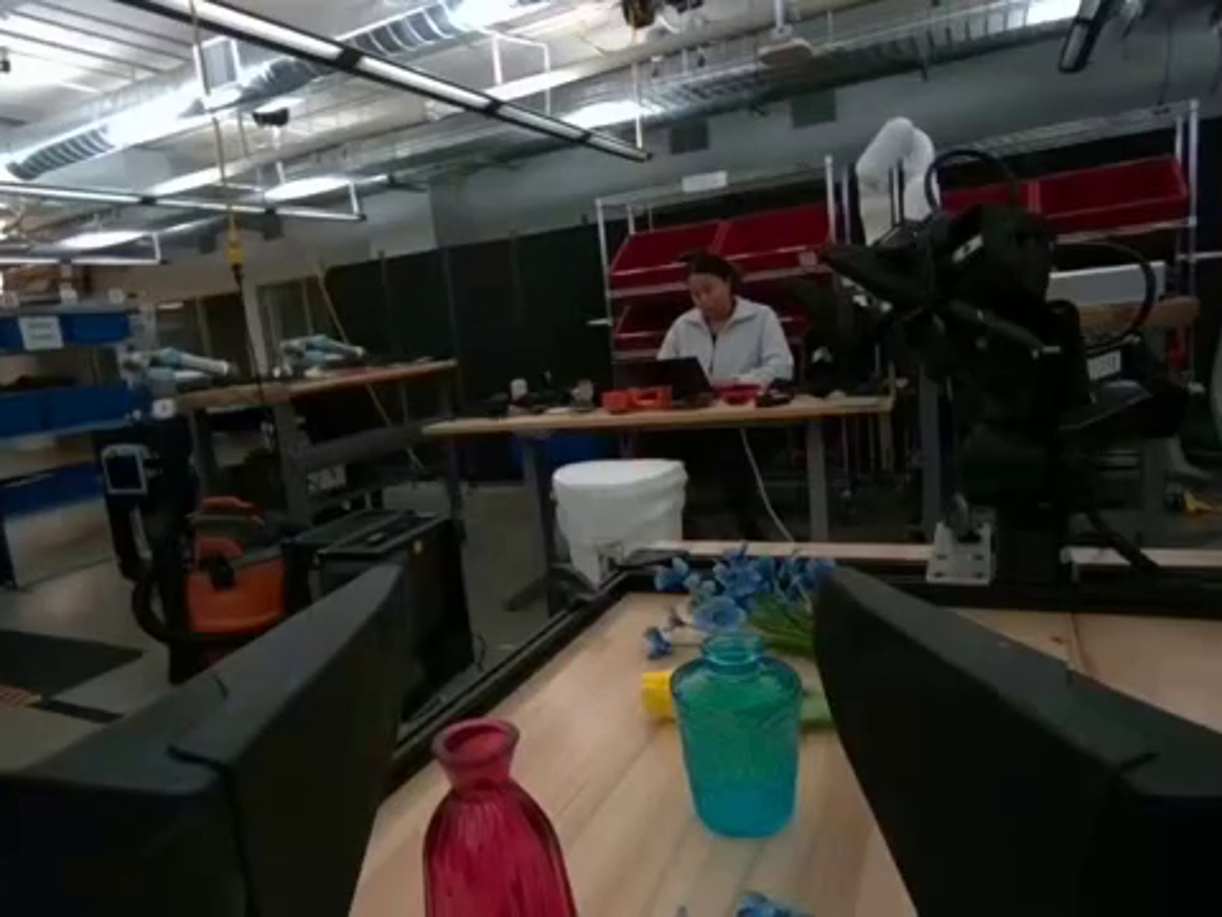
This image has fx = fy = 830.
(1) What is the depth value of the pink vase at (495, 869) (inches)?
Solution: ~13.4in
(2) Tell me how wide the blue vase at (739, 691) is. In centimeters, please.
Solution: ~6.1cm
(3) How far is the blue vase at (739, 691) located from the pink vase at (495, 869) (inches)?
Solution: ~6.1in
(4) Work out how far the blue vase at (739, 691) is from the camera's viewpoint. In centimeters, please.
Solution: ~42.6cm
